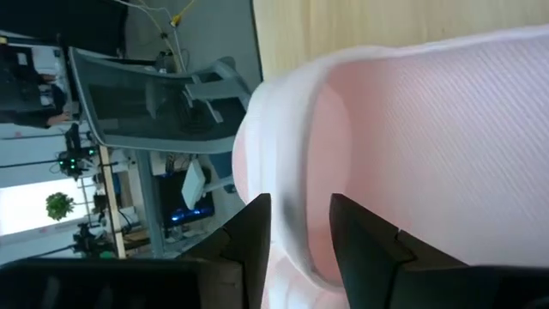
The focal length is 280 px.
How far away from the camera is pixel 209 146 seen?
41.67 inches

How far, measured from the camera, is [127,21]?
3.738m

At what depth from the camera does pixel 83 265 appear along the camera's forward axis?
0.036m

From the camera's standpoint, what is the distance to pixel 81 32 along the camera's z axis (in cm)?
325.8

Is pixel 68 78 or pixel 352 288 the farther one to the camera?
pixel 68 78

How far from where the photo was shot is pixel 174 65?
2880mm

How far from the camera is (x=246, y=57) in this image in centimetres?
191.7

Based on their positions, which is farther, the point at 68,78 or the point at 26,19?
the point at 26,19

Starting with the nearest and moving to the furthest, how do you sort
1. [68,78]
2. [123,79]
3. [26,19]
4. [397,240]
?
[397,240] → [123,79] → [68,78] → [26,19]

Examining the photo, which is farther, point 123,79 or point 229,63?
point 229,63

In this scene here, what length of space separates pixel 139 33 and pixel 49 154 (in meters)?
1.803

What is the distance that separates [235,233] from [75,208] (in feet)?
10.174

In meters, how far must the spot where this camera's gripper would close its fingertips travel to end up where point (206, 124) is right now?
1.047

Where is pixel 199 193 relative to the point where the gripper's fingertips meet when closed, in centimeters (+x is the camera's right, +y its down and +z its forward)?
(-31.4, 12.2, 98.3)

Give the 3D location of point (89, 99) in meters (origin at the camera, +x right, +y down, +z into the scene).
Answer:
(-0.576, -0.177, 0.847)

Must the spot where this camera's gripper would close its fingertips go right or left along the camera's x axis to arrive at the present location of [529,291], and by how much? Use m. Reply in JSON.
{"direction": "right", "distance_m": 0.023}

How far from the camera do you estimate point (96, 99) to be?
0.882 metres

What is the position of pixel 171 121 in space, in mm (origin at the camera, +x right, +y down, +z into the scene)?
(-402, -138, 1054)

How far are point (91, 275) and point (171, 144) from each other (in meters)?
0.998

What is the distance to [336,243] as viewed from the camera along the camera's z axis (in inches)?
3.97

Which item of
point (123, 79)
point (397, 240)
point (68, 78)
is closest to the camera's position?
point (397, 240)

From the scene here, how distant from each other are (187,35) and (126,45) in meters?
1.820

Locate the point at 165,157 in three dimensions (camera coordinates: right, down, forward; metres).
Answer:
(-1.063, -0.002, 2.659)

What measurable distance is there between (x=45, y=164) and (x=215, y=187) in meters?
2.516

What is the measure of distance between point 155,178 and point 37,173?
4.272 feet

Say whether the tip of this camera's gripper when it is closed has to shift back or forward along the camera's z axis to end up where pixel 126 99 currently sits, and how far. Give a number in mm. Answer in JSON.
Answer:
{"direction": "forward", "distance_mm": 886}

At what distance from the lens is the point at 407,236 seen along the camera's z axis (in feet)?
0.230
